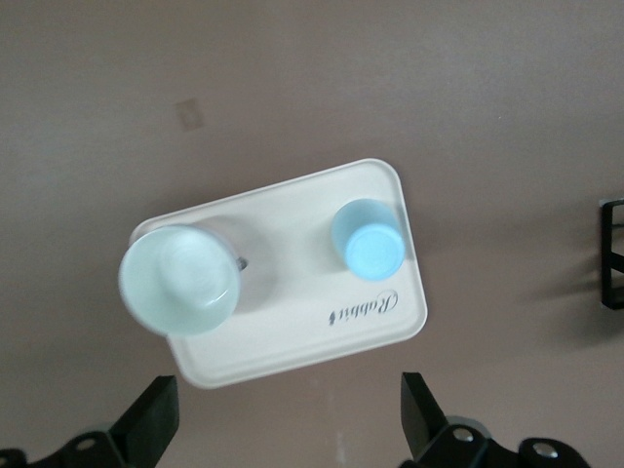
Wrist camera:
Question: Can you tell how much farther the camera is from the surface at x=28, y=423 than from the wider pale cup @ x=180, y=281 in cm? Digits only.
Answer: 6.5

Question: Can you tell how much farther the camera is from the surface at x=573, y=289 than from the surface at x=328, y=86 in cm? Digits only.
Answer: 6.2

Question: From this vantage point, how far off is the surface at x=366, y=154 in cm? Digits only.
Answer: 40.8

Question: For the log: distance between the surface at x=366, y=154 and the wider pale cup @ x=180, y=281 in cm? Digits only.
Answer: 24.7

